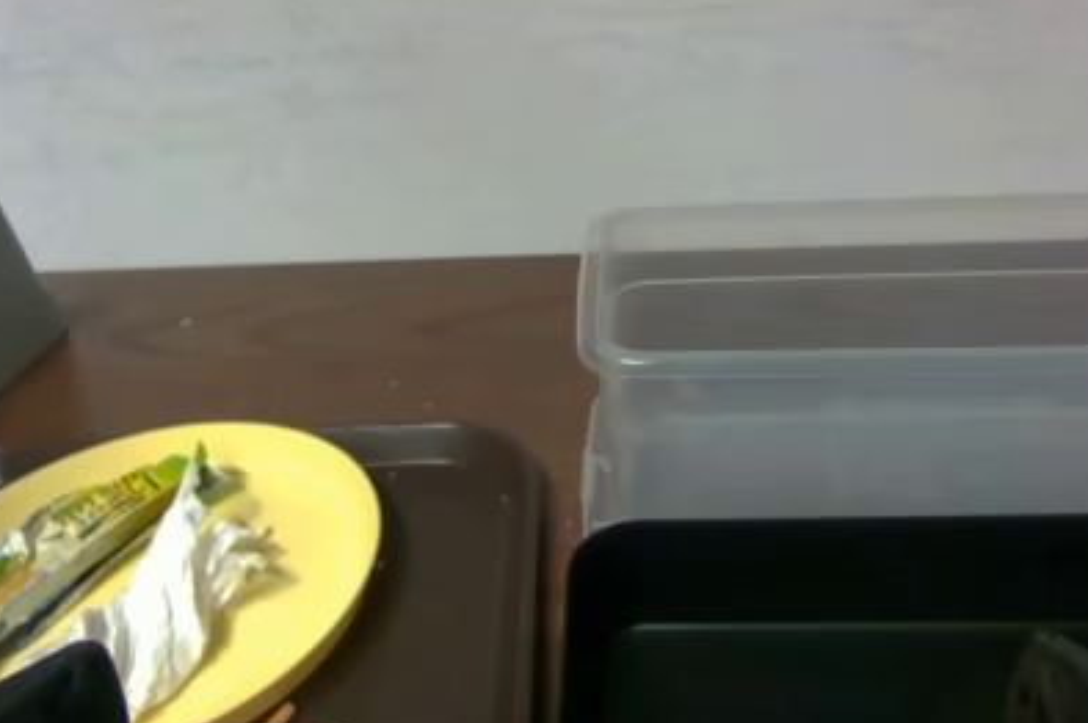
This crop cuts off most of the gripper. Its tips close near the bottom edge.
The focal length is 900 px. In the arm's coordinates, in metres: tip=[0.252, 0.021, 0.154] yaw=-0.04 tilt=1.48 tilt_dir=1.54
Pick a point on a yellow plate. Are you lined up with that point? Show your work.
Yellow plate: at (307, 495)
Going straight down, the gripper lands: below the picture
Error right in the picture ≈ -0.118 m
Error up in the picture ≈ 0.242 m
Picture right, in the arm's axes = (cos(yaw), sin(yaw)) = (cos(-0.04), sin(-0.04)) = (0.999, -0.040)
Picture up, in the arm's axes = (-sin(yaw), cos(yaw)) = (0.040, 0.999)
Move = error right × picture right + error up × picture up = -0.118 × (0.999, -0.040) + 0.242 × (0.040, 0.999) = (-0.108, 0.246) m
Goal = tip + move = (0.252, 0.021) + (-0.108, 0.246) = (0.144, 0.267) m
Distance to move = √((-0.108)² + 0.246²) = 0.269 m
Lined up (within 0.02 m)? 0.269 ≥ 0.02, so no
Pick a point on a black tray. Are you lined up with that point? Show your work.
Black tray: at (796, 647)
Going straight down, the gripper lands: below the picture
Error right in the picture ≈ 0.070 m
Error up in the picture ≈ 0.158 m
Picture right, in the arm's axes = (cos(yaw), sin(yaw)) = (cos(-0.04), sin(-0.04)) = (0.999, -0.040)
Picture up, in the arm's axes = (-sin(yaw), cos(yaw)) = (0.040, 0.999)
Move = error right × picture right + error up × picture up = 0.070 × (0.999, -0.040) + 0.158 × (0.040, 0.999) = (0.076, 0.155) m
Goal = tip + move = (0.252, 0.021) + (0.076, 0.155) = (0.328, 0.176) m
Distance to move = √(0.076² + 0.155²) = 0.173 m
Lined up (within 0.02 m)? 0.173 ≥ 0.02, so no
